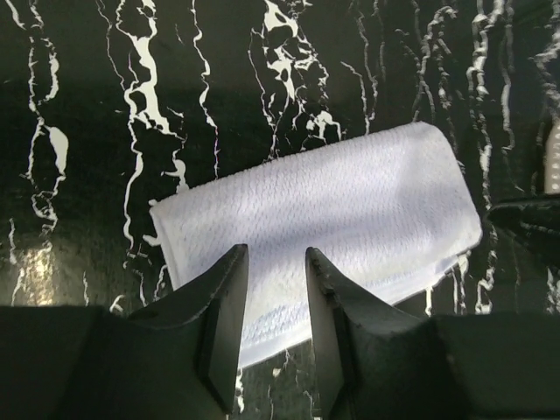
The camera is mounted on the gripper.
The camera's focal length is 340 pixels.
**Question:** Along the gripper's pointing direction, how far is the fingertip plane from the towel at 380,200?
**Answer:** 9 cm forward.

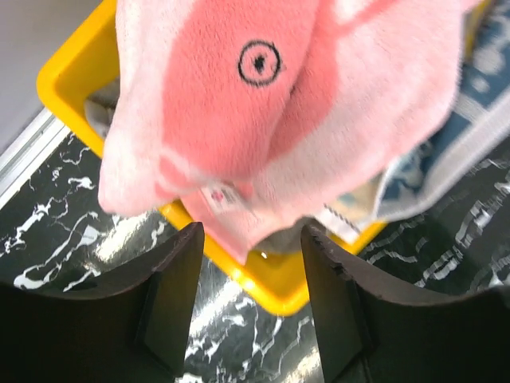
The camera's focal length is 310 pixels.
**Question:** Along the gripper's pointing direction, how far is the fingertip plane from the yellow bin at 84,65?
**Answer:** 12 cm forward.

